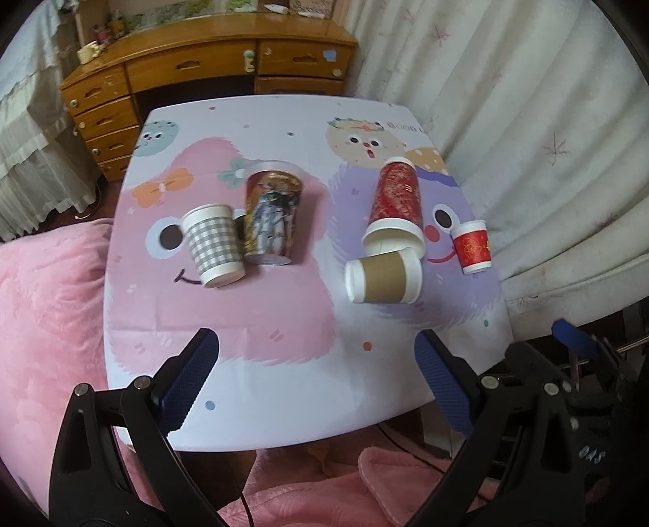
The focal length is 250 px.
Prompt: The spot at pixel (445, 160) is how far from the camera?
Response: About 0.538 m.

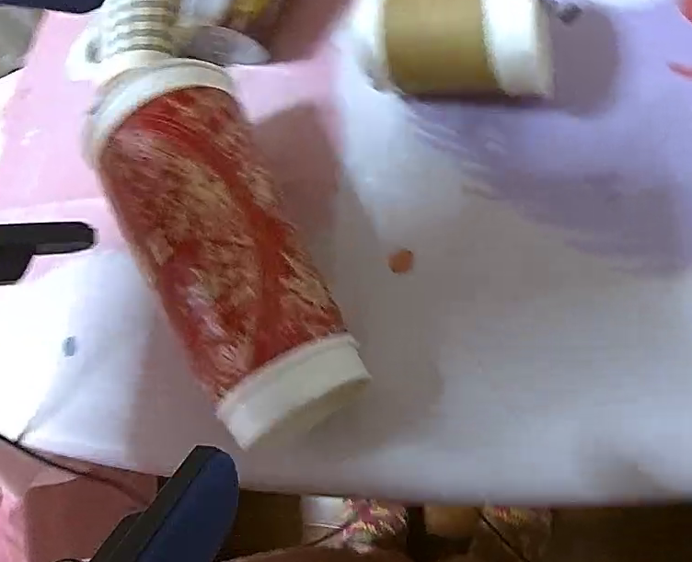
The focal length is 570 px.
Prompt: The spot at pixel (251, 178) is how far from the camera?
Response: About 0.241 m.

